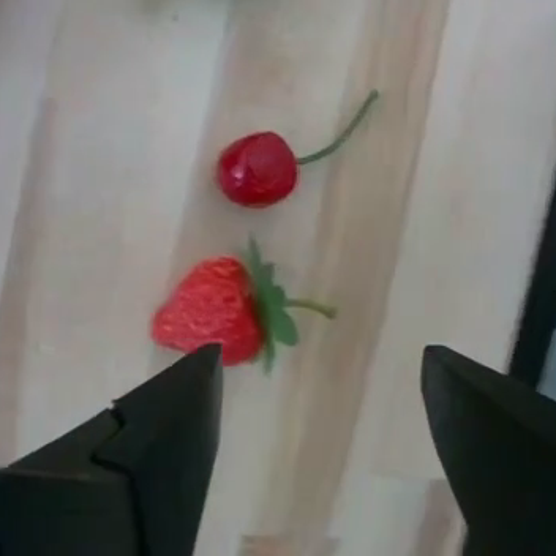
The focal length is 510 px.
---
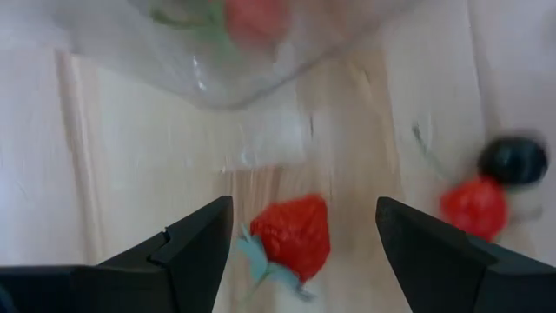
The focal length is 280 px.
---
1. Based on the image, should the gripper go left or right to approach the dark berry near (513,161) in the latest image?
Right.
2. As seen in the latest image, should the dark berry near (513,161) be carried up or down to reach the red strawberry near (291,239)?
Down.
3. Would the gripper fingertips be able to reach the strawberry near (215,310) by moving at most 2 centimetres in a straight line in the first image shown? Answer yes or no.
No.
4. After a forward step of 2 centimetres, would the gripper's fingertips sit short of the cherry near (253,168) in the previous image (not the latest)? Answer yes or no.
Yes.
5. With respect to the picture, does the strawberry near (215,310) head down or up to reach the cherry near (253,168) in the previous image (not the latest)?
Up.
